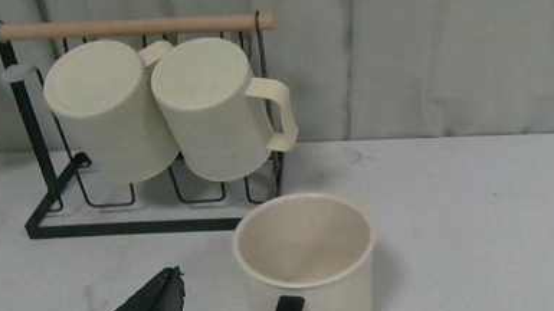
### To end up at the small white mug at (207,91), should the cup be nudged left or right?
[A] right
[B] left
[B]

### With respect to the small white mug, does the cup appear down or up in the frame?
[A] up
[B] down
[B]

